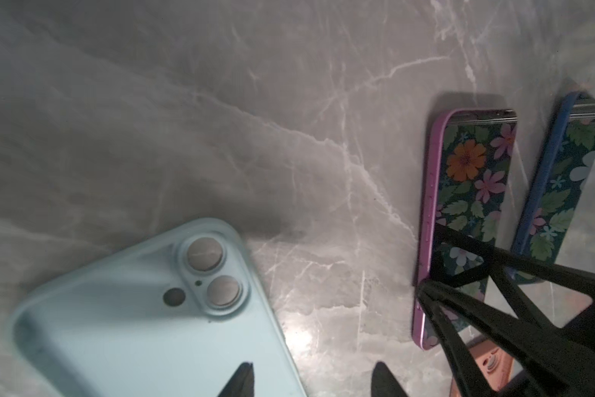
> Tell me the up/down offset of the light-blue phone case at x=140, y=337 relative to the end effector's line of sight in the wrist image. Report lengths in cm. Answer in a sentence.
Aligning the fingers with the light-blue phone case at x=140, y=337, as seen in the wrist camera, takes a vertical move of 0.7 cm up.
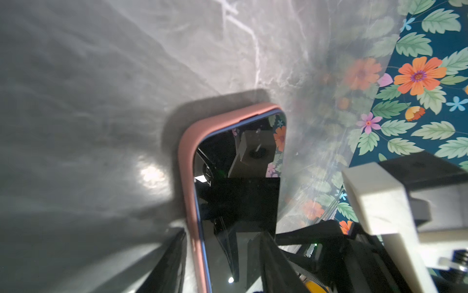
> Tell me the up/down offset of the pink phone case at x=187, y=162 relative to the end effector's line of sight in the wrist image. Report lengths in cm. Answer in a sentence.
Aligning the fingers with the pink phone case at x=187, y=162, as seen in the wrist camera, takes a vertical move of 5.1 cm up.
